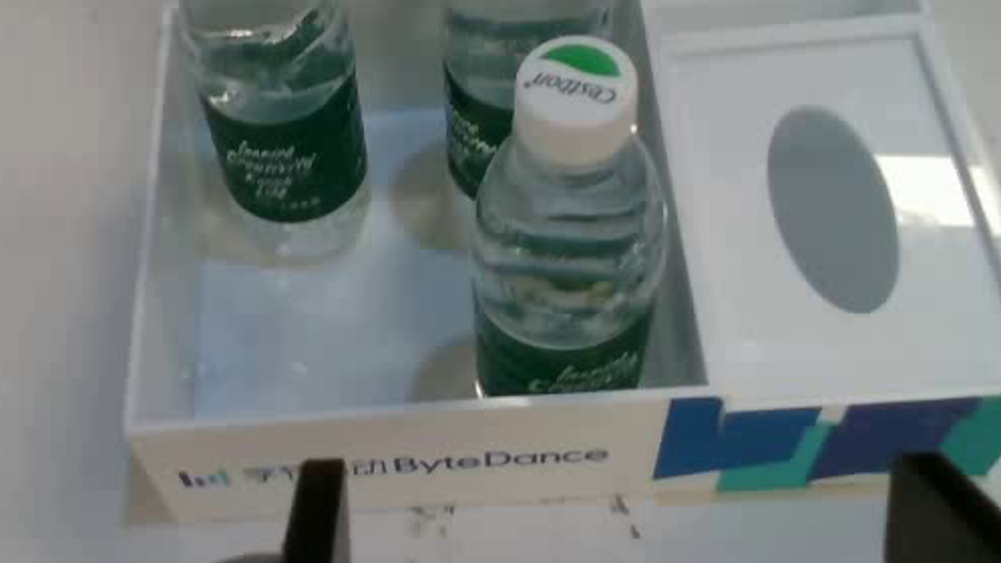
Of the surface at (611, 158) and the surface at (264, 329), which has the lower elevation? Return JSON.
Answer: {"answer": "surface at (264, 329)"}
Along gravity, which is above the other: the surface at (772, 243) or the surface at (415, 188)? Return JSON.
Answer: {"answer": "surface at (772, 243)"}
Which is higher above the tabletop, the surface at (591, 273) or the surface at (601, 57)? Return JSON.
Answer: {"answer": "surface at (601, 57)"}
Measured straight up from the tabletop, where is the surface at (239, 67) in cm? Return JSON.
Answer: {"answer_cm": 12.6}
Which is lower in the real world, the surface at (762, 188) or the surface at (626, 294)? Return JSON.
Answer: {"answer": "surface at (762, 188)"}
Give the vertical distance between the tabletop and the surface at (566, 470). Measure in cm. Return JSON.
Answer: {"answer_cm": 2.7}
